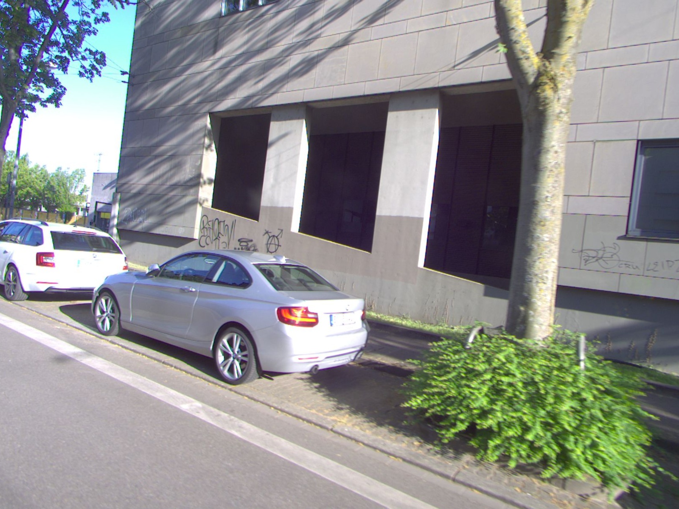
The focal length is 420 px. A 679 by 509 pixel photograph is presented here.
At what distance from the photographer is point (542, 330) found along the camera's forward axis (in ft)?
12.8

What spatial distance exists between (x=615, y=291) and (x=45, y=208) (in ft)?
227

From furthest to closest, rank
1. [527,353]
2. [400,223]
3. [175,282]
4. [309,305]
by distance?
[400,223], [175,282], [309,305], [527,353]

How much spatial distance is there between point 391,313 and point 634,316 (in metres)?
4.79

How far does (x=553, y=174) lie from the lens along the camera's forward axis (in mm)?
3952

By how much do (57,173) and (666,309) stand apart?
64.6 metres

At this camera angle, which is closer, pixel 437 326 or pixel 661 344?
pixel 661 344

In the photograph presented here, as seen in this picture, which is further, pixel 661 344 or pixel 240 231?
pixel 240 231

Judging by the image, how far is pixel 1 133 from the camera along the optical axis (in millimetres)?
11876

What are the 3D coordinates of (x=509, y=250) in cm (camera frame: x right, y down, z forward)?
(610, -14, 1462)

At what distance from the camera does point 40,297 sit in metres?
8.82

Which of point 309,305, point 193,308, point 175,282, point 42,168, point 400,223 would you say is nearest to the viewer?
point 309,305

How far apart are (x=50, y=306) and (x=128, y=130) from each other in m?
10.2

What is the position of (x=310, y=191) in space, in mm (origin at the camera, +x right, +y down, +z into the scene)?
(-1353, -2877, 19995)

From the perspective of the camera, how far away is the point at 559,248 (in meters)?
3.98

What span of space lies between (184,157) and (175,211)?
1734 mm

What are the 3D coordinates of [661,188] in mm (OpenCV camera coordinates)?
(5539, -1090, 6869)

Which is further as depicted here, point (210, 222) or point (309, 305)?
point (210, 222)

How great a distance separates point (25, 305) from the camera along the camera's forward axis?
7.87m

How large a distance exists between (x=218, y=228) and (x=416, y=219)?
674 centimetres

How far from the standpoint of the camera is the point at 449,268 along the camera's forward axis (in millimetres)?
15796

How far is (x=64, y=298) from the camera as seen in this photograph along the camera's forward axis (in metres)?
8.99

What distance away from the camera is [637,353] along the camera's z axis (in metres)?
6.91
